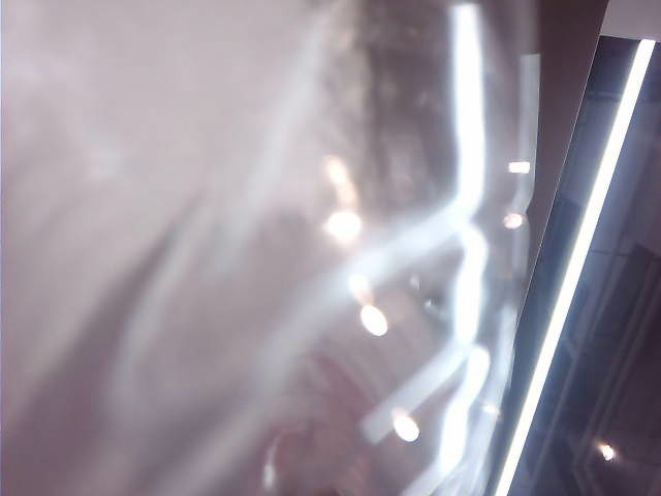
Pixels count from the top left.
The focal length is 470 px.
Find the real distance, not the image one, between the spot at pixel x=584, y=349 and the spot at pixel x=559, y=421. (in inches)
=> 28.3 inches
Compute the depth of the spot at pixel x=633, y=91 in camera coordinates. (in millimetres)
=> 3885 millimetres
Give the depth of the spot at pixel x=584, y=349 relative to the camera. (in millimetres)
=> 4249 millimetres
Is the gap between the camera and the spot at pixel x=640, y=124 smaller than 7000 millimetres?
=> Yes
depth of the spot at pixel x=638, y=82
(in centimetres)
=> 383.5 centimetres
